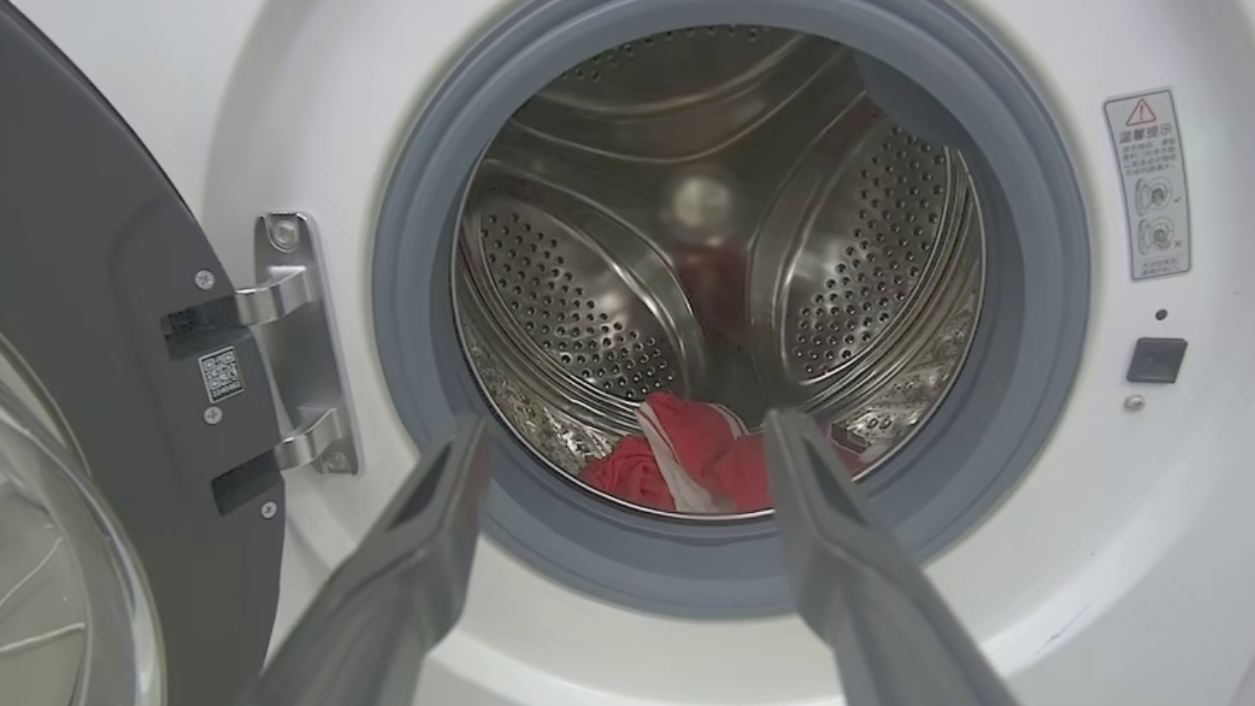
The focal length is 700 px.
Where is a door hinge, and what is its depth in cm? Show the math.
Pixel: (284, 312)
Edge pixels: (266, 214), (312, 466)
Size in pixels = sqrt((312 - 266)**2 + (466 - 214)**2) = 256 px
Actual size ~ 12.6 cm
Depth = focal length * actual size / size in pixels = 700 * 12.6 / 256 = 34.5 cm
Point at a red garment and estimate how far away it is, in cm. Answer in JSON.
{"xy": [618, 464], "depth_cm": 59.7}
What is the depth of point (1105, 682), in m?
0.385
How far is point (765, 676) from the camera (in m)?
0.427
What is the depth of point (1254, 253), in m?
0.290
